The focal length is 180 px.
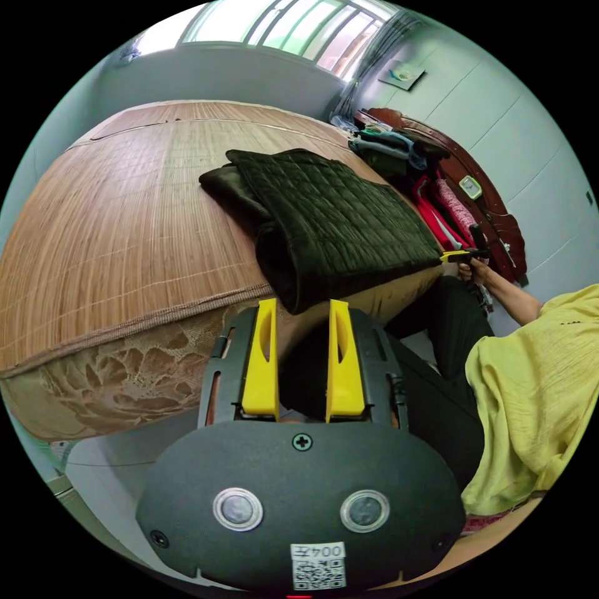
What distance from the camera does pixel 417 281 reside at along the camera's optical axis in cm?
43.3

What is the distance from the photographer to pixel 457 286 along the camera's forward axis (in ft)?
1.619

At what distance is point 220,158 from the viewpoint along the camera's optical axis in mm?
312

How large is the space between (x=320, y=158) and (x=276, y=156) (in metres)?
0.141

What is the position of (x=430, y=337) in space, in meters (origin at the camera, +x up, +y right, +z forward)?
(-0.142, 0.506, 0.564)

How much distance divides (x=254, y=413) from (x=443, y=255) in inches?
25.91

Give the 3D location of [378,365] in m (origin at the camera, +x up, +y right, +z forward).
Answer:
(-0.031, 0.038, 0.076)

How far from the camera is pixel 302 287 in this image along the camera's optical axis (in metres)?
0.180

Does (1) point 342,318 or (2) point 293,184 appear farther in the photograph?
(2) point 293,184

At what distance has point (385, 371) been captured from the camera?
0.073 m

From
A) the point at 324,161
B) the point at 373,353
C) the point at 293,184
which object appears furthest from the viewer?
the point at 324,161

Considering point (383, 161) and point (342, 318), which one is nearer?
point (342, 318)

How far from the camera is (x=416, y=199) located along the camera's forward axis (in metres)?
0.885

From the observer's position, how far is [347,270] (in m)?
0.210

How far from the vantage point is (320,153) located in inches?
22.56

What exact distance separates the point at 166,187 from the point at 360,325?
361 millimetres

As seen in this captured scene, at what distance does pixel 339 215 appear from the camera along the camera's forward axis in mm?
282

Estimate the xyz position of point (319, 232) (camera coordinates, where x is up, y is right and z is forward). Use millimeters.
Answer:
(86, 26, 219)

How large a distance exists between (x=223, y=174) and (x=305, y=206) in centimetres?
15.2

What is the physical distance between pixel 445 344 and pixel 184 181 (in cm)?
80.0

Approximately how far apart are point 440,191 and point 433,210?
0.175m

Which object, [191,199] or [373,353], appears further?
[191,199]

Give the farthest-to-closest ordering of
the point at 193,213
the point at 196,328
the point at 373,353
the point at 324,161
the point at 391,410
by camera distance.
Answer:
the point at 324,161 > the point at 193,213 > the point at 196,328 > the point at 373,353 > the point at 391,410
